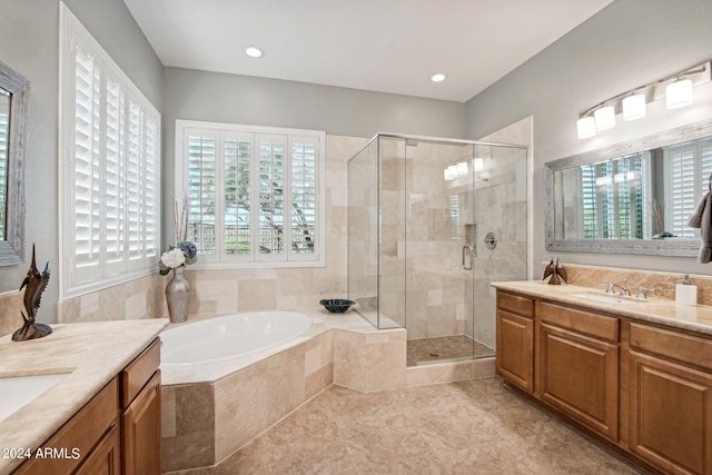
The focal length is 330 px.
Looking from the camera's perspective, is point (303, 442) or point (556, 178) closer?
point (303, 442)

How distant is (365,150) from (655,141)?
6.93ft

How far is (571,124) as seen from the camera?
2.66 m

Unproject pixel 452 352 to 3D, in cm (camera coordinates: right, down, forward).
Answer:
(93, 110, 316)

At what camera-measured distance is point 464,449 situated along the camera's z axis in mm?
1950

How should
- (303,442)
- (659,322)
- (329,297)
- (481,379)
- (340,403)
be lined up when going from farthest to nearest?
(329,297) > (481,379) > (340,403) > (303,442) > (659,322)

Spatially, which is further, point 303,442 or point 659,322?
point 303,442

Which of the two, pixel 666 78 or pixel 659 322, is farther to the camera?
pixel 666 78

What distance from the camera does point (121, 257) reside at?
226 centimetres

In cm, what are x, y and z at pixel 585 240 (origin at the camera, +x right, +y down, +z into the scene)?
(177, 3, 252)

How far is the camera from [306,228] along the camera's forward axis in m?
3.46

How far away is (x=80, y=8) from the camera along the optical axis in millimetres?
1781

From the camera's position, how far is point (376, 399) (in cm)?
254

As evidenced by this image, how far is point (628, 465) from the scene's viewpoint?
1.81 metres

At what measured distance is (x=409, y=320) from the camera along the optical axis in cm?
333

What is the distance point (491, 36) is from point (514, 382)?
109 inches

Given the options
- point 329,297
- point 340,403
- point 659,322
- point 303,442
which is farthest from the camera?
point 329,297

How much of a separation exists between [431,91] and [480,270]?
2060mm

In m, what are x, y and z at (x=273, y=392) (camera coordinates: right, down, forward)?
(-0.55, 1.02, 2.18)

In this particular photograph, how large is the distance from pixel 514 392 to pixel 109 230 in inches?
125

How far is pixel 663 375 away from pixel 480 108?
10.1 ft

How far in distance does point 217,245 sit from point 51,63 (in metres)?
1.91

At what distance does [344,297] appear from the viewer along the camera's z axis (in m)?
3.56
